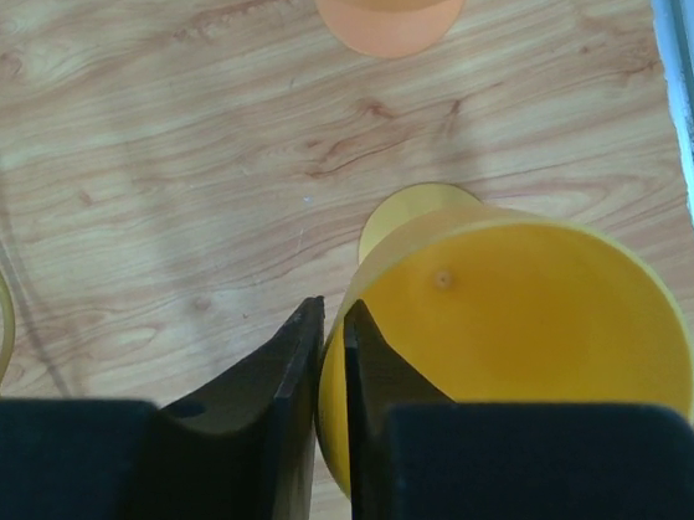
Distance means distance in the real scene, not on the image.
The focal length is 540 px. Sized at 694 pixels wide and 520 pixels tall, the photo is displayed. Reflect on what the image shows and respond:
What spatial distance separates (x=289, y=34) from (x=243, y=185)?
0.258 ft

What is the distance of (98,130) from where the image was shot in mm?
274

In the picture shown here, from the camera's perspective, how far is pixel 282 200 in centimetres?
27.8

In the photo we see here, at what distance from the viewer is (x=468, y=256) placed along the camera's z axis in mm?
178

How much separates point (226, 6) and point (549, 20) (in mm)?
156

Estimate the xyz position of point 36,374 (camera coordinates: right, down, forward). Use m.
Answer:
(-0.179, 0.066, 0.311)

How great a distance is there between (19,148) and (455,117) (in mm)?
227

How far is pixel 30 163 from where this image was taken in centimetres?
28.0

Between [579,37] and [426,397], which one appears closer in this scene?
[426,397]

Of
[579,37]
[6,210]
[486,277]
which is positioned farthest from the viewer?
[6,210]

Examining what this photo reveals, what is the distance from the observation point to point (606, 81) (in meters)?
0.25

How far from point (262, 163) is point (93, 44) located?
10.2cm

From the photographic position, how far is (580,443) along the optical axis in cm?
3.3

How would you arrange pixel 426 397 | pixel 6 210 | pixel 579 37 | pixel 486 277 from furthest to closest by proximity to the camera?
pixel 6 210
pixel 579 37
pixel 486 277
pixel 426 397

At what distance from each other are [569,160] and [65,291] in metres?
0.28

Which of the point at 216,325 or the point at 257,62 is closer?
the point at 257,62

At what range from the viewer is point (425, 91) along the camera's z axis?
0.26 m

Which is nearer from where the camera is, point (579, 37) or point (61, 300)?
point (579, 37)

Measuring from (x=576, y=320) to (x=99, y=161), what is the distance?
242 millimetres

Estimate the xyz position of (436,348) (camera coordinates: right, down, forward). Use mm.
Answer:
(30, 29, 179)

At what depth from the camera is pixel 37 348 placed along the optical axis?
30.6 cm

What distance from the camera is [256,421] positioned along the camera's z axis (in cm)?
6.9

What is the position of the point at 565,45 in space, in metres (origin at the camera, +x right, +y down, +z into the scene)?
(0.106, -0.104, 0.251)
